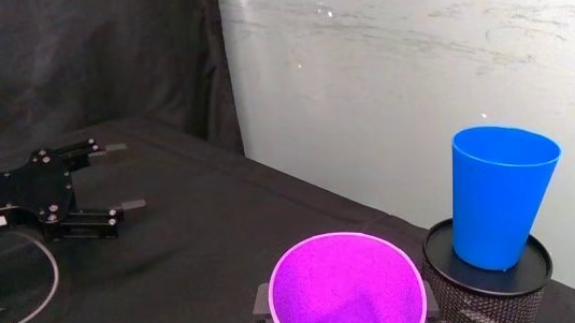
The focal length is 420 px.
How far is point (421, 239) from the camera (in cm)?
45.8
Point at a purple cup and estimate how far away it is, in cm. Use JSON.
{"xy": [346, 292], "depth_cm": 16.5}
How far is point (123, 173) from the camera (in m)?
0.634
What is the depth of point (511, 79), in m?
0.655
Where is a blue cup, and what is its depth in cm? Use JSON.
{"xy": [503, 166], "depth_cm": 23.9}
